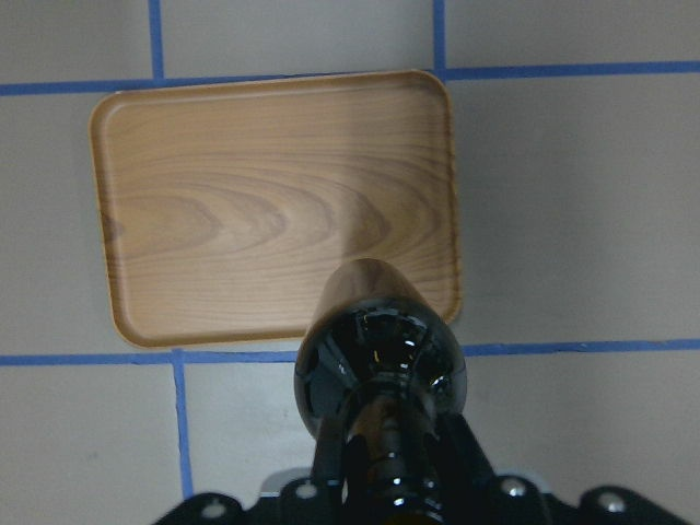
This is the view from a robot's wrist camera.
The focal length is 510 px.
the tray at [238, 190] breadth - 31.2 cm
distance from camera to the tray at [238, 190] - 44.5 cm
